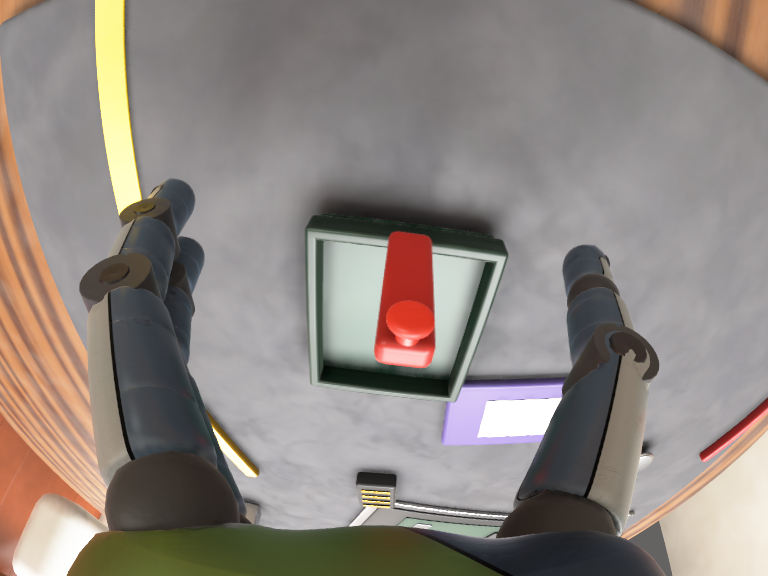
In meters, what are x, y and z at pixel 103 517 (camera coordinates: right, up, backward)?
(-1.563, -1.279, -1.425)

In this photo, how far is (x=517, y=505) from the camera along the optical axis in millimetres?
59

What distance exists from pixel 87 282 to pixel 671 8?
0.235 m

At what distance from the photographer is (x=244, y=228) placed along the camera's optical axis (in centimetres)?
17.7

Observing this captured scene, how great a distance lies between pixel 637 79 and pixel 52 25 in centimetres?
28.5

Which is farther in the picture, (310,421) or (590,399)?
(310,421)

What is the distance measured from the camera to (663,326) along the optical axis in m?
0.194

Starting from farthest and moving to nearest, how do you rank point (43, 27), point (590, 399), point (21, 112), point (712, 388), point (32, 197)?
1. point (712, 388)
2. point (32, 197)
3. point (21, 112)
4. point (43, 27)
5. point (590, 399)

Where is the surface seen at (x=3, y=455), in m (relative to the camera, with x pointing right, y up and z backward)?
(-1.508, -0.664, -0.845)

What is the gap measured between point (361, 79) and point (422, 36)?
30 mm

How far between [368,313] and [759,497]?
8.952ft

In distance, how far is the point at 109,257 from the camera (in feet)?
0.230

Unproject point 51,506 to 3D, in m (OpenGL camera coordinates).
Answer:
(-1.043, -0.685, -0.717)

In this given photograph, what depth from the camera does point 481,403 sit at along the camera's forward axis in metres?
0.232

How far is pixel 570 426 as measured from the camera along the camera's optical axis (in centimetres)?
6.3

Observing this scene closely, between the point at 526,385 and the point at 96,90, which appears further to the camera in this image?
the point at 526,385

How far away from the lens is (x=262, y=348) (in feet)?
0.742

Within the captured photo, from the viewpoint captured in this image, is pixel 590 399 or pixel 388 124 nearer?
pixel 590 399

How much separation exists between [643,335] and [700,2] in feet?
0.638

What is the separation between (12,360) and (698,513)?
3.319 metres

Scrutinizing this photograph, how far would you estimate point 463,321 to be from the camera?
0.192m

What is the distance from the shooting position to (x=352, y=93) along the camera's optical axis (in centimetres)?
13.7

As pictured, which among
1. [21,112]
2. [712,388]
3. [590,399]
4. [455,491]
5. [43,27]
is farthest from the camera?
[455,491]
